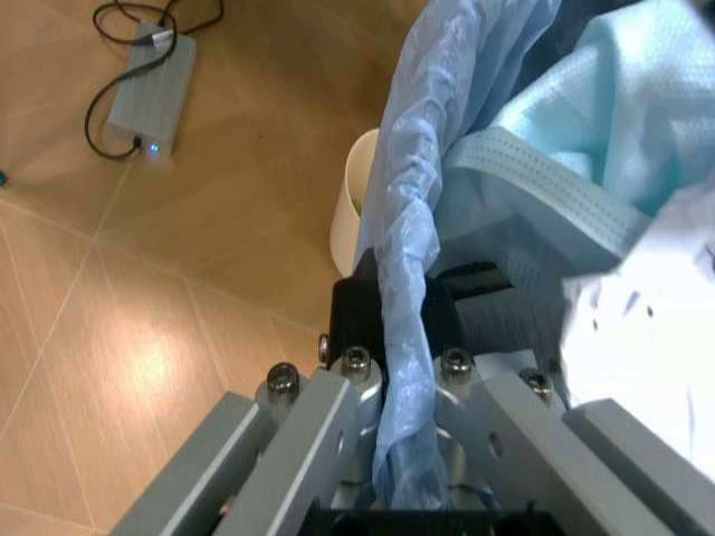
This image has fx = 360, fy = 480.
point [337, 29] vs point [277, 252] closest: point [277, 252]
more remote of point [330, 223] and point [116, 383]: point [330, 223]
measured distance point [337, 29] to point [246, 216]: 59.4 cm
